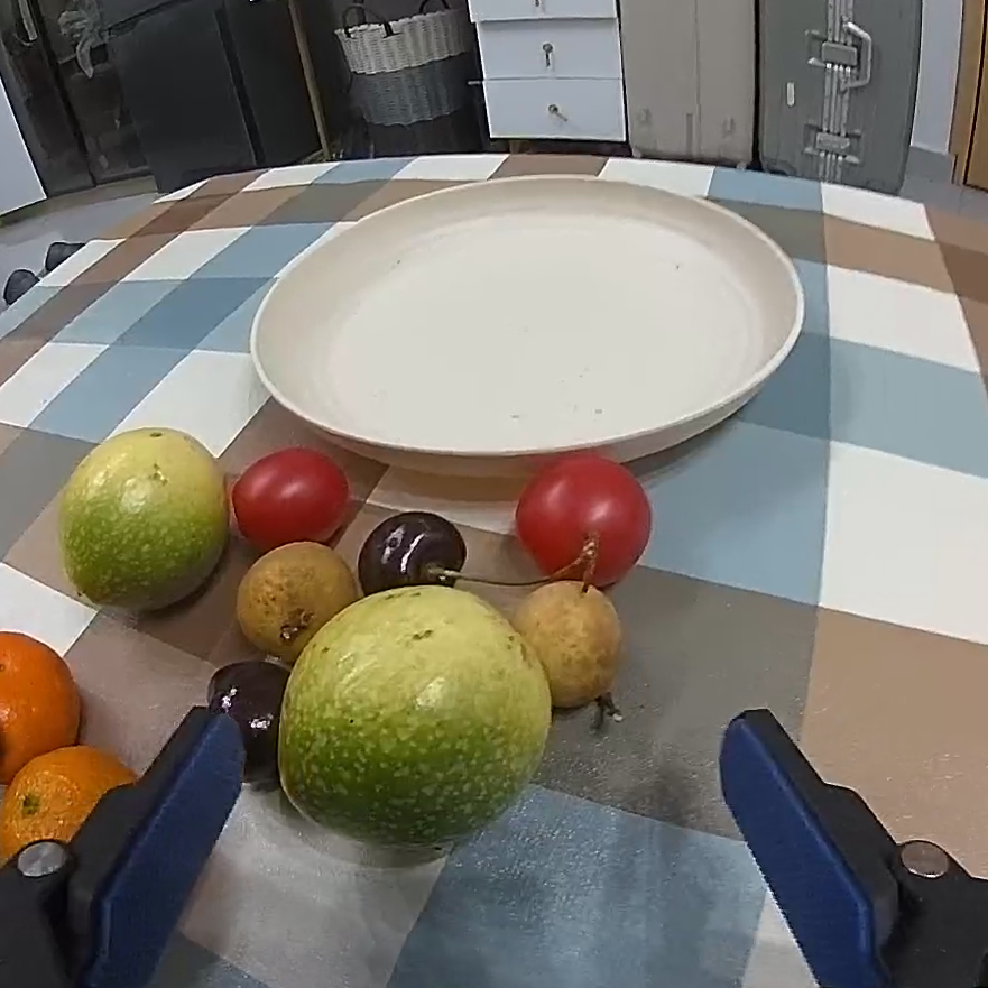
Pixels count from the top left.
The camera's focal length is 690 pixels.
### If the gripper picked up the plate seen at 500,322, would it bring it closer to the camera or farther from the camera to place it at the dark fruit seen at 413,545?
closer

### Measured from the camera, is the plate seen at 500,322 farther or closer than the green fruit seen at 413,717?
farther

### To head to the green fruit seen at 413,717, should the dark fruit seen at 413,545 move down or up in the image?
down

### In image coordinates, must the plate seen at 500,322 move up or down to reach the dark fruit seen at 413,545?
down

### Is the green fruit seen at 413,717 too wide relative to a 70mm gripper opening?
no

